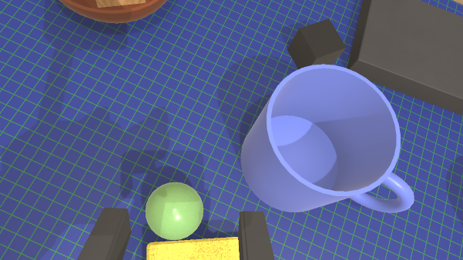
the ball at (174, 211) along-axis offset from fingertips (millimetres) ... 84
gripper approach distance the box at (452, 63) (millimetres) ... 231
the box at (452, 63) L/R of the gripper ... right
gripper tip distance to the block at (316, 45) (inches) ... 9
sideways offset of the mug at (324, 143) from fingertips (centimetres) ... right by 11
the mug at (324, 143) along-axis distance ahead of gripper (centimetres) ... 17
